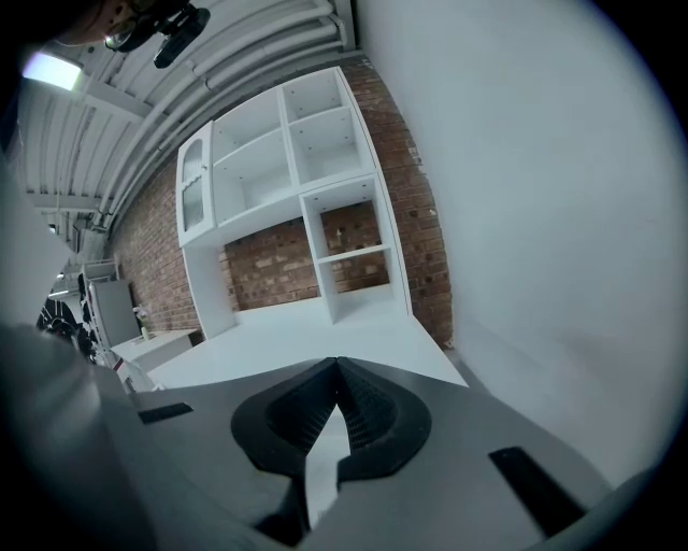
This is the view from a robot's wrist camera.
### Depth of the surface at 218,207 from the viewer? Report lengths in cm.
59.6 centimeters.

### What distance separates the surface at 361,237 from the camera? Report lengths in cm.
80.8 centimeters from the camera.

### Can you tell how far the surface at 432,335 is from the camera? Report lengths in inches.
It's 32.8 inches away.

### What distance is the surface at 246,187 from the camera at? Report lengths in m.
I'd say 0.776 meters.

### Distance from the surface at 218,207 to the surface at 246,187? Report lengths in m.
About 0.263 meters.

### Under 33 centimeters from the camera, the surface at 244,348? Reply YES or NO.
NO

